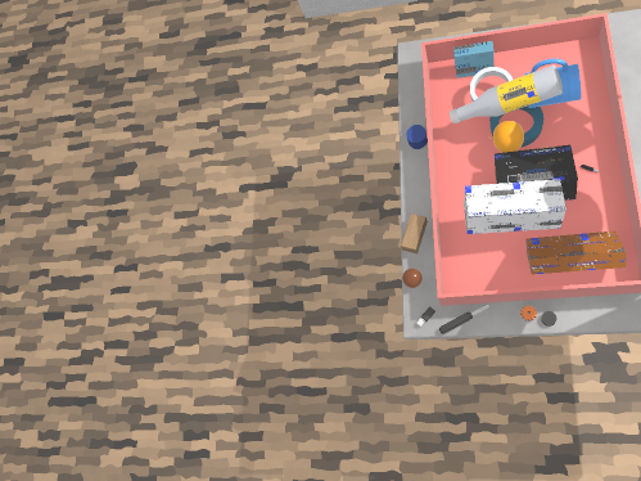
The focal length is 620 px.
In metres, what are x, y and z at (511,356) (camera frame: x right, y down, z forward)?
(0.609, 0.369, 1.947)

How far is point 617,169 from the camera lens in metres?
1.284

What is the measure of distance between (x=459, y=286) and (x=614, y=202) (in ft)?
1.188

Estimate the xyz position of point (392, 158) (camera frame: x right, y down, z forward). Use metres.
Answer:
(0.267, -0.299, 2.273)

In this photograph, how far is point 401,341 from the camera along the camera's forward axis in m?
2.058

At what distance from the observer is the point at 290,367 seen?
7.003 feet

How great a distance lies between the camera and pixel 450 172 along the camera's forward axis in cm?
138.3

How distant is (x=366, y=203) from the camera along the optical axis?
2246mm

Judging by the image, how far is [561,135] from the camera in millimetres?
1339

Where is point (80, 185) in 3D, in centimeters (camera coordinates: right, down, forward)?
(-99.8, -22.7, 262.5)

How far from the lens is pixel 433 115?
1.439 m

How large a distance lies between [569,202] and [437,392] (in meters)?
0.902

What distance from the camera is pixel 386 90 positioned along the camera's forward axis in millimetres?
2369

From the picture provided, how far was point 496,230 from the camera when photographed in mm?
1241

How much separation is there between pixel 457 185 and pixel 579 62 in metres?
0.394

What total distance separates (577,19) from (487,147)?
13.01 inches
